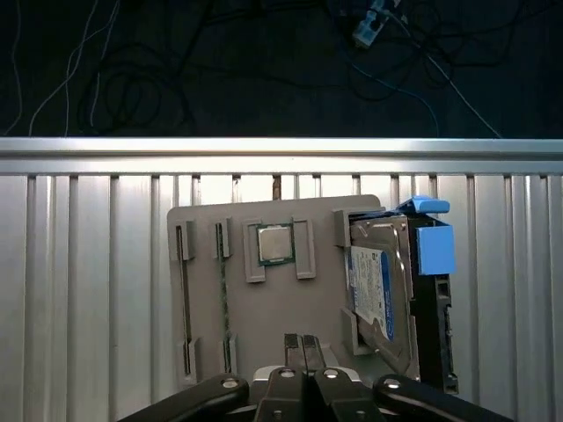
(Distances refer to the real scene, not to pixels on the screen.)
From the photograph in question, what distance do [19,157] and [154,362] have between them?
0.786 ft

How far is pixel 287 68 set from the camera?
119.0 cm

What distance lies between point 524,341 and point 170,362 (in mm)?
354

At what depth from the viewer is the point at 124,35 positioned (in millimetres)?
1175

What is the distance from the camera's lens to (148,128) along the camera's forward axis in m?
1.168

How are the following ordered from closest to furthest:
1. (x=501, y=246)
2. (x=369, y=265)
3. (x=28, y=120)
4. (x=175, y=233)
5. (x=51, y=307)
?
(x=369, y=265) < (x=175, y=233) < (x=51, y=307) < (x=501, y=246) < (x=28, y=120)

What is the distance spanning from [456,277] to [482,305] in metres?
0.039

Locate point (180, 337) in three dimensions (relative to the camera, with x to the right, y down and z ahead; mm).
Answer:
(-93, 112, 319)

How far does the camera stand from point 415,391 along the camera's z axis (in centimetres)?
9.8

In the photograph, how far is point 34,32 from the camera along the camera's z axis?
1.174 metres

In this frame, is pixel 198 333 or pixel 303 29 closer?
pixel 198 333

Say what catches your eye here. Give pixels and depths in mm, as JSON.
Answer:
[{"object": "table slats", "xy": [87, 290], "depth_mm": 333}, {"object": "grey tray", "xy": [264, 317], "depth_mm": 331}, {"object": "chip", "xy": [273, 244], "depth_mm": 325}, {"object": "disk", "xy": [380, 290], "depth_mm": 237}]

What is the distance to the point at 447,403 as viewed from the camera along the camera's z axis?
0.092 m

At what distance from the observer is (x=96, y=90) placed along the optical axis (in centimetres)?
116.8

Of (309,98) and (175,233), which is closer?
(175,233)

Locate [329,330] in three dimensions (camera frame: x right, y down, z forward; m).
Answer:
(0.046, 0.110, 0.333)

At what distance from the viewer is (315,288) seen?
1.096 feet

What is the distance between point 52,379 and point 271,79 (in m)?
1.076
